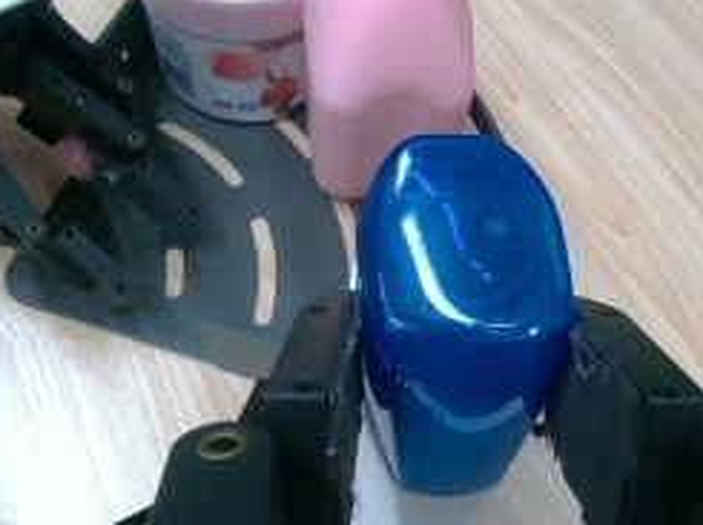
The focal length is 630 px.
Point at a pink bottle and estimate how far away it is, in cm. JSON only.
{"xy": [385, 21], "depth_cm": 21.6}
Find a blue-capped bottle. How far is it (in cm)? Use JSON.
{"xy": [466, 285], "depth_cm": 9.3}
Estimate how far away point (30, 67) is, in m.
0.23
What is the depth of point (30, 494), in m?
0.23
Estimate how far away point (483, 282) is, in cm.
9.3
